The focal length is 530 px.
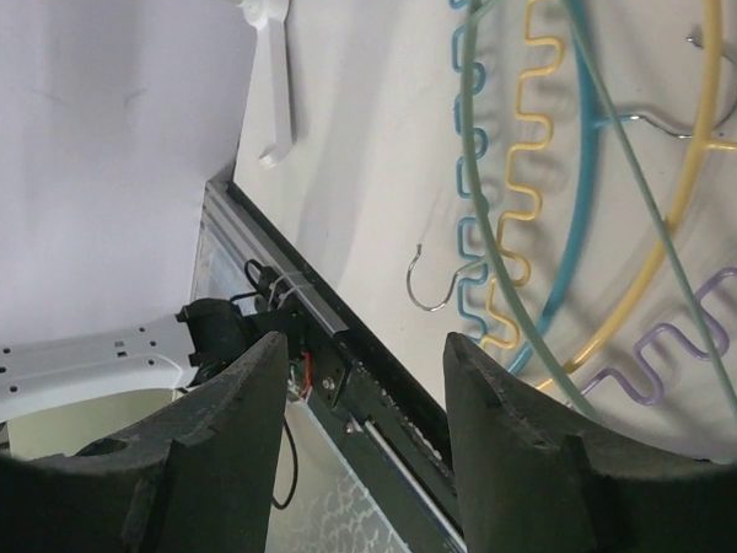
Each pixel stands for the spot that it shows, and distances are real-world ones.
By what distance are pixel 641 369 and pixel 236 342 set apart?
1.254 feet

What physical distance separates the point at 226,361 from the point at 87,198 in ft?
1.169

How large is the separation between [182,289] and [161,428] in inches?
34.29

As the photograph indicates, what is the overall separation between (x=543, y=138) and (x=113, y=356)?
407 mm

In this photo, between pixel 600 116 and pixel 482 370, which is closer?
pixel 482 370

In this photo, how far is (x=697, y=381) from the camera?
0.990 ft

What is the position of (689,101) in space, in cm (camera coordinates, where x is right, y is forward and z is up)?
(17.7, 28.9, 9.7)

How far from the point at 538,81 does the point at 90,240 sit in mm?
657

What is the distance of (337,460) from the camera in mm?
612

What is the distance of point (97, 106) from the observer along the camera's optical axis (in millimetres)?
664

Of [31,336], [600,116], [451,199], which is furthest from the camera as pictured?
[31,336]

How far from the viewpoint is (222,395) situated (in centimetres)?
9.7

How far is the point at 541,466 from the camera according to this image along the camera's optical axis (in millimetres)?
66

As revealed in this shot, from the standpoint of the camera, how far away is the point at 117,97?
2.199 feet

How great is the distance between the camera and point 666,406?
0.317 m

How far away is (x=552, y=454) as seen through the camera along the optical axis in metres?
0.068

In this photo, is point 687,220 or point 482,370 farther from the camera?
point 687,220

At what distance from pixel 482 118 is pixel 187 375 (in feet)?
1.197

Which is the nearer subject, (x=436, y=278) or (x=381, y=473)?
(x=436, y=278)

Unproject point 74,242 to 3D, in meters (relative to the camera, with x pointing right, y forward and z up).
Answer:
(-0.416, 0.746, 0.048)

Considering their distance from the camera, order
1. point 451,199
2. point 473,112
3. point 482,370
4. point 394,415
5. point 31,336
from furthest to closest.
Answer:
point 31,336 > point 394,415 > point 451,199 > point 473,112 > point 482,370

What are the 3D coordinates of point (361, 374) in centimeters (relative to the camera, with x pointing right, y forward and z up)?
(-0.7, 55.4, -10.2)

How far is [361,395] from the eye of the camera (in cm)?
55.9
